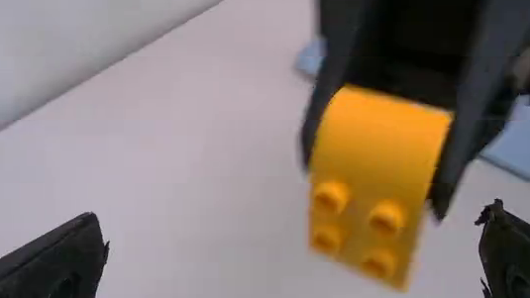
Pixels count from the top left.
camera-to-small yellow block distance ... 10 centimeters.
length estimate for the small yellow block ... 5 centimeters.
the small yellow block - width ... 3 centimeters.
